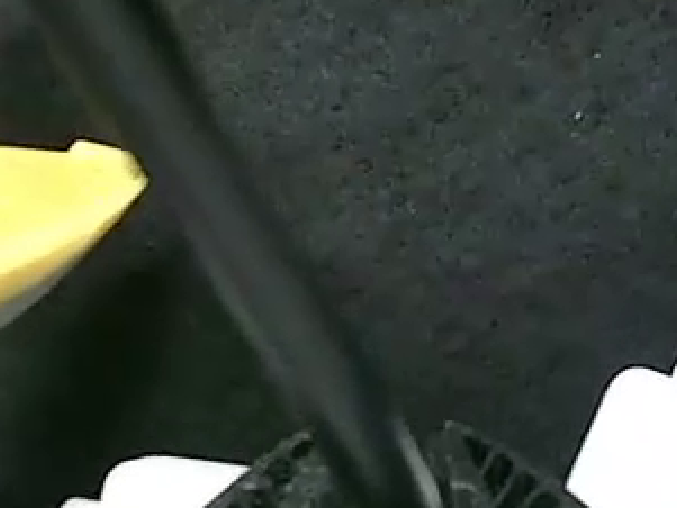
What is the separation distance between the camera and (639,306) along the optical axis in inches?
5.89

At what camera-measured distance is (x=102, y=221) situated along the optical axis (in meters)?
0.127

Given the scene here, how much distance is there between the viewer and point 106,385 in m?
0.161

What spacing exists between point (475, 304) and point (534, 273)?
10 mm

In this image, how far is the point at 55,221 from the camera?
0.120 m

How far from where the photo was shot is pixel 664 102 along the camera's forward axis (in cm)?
15.4

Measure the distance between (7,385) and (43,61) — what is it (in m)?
0.051

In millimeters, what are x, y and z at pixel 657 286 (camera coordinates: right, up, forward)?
(48, -5, 150)

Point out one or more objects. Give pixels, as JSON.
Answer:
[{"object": "stiff black cord", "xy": [131, 102]}]

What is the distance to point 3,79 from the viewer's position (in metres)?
0.171

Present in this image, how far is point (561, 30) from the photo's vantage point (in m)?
0.158

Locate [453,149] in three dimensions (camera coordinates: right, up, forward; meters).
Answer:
(0.018, 0.016, 0.158)

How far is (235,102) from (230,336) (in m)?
0.037

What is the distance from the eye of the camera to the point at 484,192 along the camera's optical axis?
156mm

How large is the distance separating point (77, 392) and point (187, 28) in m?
0.059
